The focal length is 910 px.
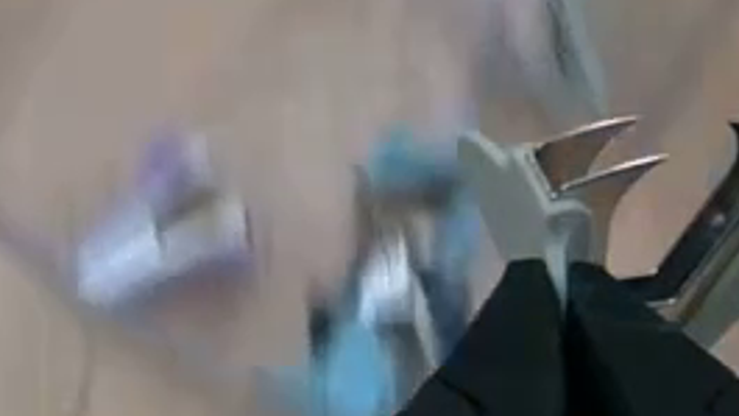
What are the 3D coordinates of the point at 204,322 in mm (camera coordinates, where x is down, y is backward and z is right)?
(37, -307, -53)

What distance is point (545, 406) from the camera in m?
0.071

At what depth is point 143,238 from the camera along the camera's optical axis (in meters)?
0.321

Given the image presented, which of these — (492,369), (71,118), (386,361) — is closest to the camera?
(492,369)

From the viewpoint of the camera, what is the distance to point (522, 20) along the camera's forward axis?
0.370 m

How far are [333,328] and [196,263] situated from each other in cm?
5.1

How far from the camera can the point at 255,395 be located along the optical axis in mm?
296

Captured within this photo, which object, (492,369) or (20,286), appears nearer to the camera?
(492,369)

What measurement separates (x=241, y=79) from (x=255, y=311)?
9.4 centimetres

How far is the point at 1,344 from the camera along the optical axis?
0.991 feet

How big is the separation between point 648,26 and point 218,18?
17.7cm

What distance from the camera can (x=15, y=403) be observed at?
0.294 m

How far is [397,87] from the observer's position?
13.84 inches

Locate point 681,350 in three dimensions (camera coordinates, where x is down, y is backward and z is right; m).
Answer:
(0.013, -0.079, 0.028)

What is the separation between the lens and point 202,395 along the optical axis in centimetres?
29.6

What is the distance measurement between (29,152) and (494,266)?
0.169m

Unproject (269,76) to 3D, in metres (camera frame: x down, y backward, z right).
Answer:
(-0.051, -0.352, -0.037)

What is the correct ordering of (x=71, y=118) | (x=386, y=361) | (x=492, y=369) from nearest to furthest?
(x=492, y=369), (x=386, y=361), (x=71, y=118)

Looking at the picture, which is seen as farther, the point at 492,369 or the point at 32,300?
the point at 32,300

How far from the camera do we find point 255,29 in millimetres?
362

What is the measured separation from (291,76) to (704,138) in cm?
16.4

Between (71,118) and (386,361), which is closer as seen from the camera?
(386,361)

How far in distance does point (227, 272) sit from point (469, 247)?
3.27 inches
